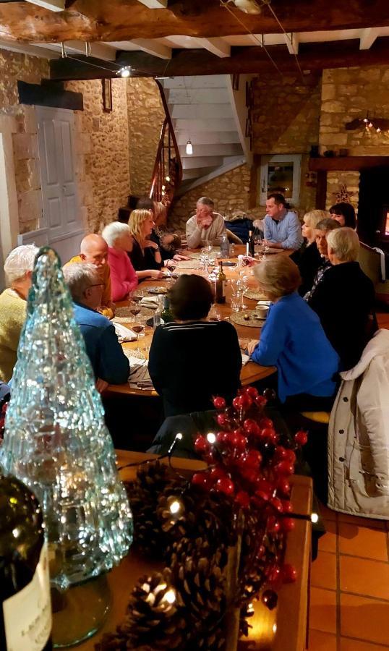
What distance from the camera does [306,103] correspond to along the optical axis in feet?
32.5

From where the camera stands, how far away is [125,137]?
9.22m

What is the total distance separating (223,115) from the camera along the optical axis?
354 inches

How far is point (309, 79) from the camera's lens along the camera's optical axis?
30.8 feet

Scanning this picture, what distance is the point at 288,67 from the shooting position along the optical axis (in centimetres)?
609

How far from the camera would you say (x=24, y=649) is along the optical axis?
589 mm

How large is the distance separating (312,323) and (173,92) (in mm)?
7211

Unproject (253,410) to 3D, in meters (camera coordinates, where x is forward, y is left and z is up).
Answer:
(1.02, -0.11, -0.16)

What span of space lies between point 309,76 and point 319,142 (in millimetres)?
1365

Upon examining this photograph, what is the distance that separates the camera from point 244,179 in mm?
10469

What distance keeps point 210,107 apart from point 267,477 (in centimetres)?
887

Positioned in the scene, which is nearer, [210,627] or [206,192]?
[210,627]

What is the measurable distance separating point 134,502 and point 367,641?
1.67m

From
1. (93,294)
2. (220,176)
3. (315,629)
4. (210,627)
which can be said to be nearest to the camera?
(210,627)

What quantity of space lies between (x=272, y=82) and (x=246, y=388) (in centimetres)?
1002

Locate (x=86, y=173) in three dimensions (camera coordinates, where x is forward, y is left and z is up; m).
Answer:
(7.52, 1.50, 2.10)

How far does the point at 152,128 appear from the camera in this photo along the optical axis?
9.41 m

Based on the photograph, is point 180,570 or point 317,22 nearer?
point 180,570

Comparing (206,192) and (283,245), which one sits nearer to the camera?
(283,245)

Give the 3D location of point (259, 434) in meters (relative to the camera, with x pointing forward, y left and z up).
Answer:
(0.90, -0.11, -0.18)

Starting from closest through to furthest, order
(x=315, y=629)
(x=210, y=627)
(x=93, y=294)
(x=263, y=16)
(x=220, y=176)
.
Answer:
(x=210, y=627) → (x=315, y=629) → (x=93, y=294) → (x=263, y=16) → (x=220, y=176)

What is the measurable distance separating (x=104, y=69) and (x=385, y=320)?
415 centimetres

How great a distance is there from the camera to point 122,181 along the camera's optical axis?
9219 mm
